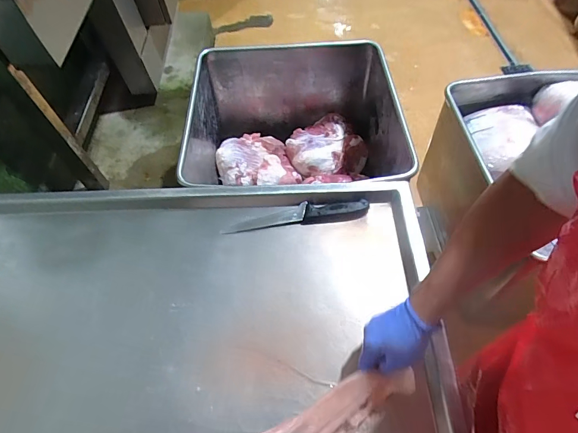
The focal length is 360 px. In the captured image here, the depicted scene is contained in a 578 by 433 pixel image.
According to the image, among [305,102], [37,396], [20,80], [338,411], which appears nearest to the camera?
[338,411]

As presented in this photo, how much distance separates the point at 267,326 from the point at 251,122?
3.787 ft

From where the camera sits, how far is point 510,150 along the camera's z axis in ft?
3.41

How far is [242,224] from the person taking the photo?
74.3cm

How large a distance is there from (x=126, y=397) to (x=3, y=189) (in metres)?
0.98

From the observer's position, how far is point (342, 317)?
24.61 inches

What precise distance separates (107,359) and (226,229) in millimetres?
304

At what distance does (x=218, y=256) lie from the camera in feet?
2.33

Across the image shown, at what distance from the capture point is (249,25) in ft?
7.83

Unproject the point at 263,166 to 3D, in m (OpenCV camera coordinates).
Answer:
(-0.096, -0.194, 1.387)

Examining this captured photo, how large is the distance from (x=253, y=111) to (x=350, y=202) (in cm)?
95.6

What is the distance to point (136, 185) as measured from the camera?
1.57 m

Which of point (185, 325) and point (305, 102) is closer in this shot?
point (185, 325)

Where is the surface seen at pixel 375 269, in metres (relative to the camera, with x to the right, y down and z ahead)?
(0.169, 0.103, 0.698)

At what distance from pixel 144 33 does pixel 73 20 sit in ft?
1.47

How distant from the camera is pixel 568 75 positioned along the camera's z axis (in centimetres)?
107.9

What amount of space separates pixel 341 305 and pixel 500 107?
0.92 metres

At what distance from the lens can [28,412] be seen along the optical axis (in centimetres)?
57.3

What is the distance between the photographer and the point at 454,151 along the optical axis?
125.6 cm

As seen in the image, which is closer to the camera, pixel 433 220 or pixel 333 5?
pixel 433 220

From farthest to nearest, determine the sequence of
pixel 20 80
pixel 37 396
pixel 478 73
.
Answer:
pixel 478 73, pixel 20 80, pixel 37 396

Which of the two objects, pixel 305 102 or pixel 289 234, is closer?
pixel 289 234

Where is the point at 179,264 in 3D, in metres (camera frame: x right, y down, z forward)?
(-0.213, 0.094, 0.707)
